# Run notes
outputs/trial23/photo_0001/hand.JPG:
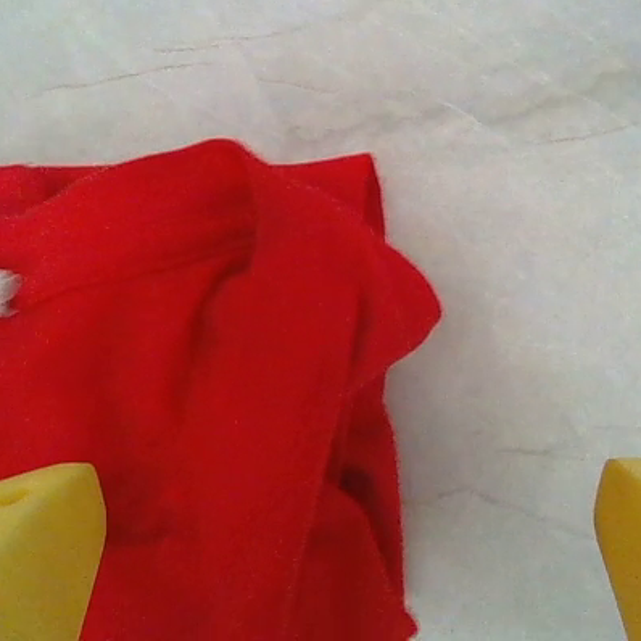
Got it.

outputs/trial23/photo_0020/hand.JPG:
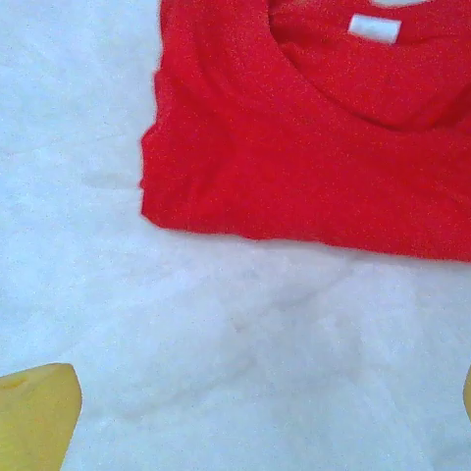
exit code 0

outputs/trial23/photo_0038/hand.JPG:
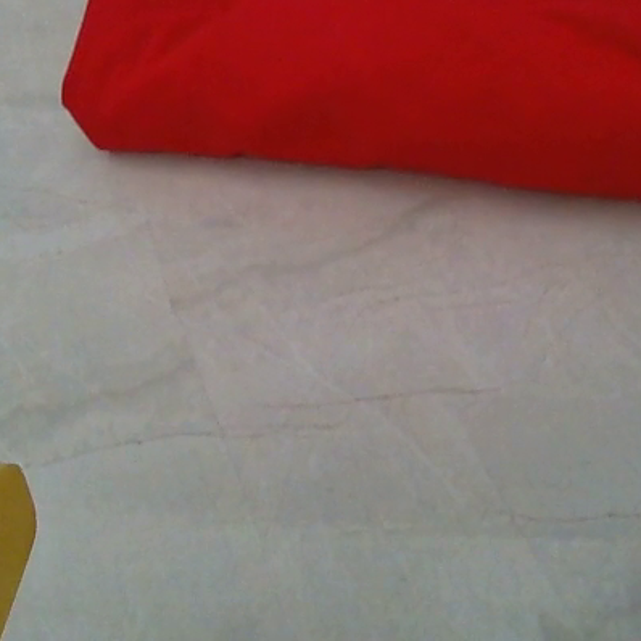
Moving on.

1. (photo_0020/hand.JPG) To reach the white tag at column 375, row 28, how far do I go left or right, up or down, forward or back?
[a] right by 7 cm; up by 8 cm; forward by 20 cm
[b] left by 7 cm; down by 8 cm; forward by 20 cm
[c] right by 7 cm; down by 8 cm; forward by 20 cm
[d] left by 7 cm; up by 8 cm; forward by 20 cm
a
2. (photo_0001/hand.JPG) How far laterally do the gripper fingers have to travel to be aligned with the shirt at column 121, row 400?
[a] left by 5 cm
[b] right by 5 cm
a
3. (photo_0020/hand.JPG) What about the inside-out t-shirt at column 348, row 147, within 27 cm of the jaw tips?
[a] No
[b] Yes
b
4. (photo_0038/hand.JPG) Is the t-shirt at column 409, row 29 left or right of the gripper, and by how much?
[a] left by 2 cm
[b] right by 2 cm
b
